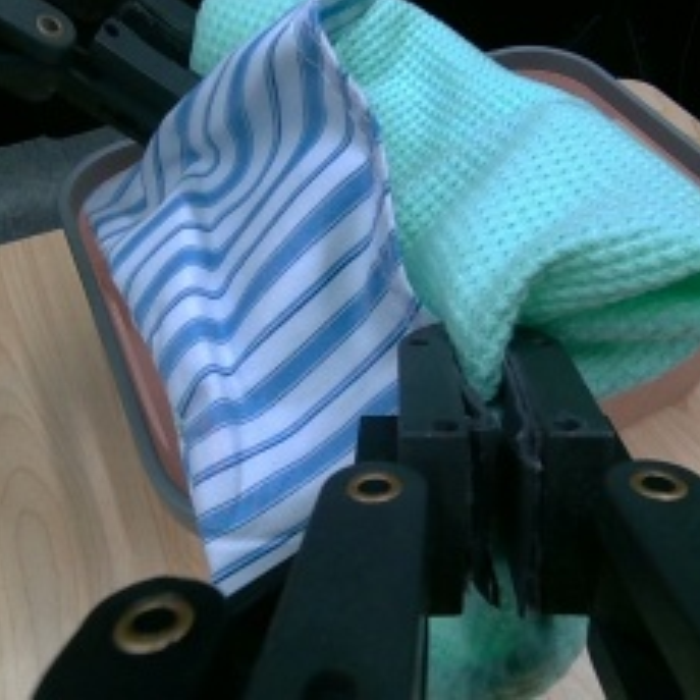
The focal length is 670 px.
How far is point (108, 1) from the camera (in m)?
0.15
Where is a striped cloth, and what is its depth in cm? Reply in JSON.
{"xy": [246, 233], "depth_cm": 12.4}
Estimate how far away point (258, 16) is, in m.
0.14
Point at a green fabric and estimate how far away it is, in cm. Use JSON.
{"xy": [563, 239], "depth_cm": 8.9}
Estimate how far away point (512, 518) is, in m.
0.08
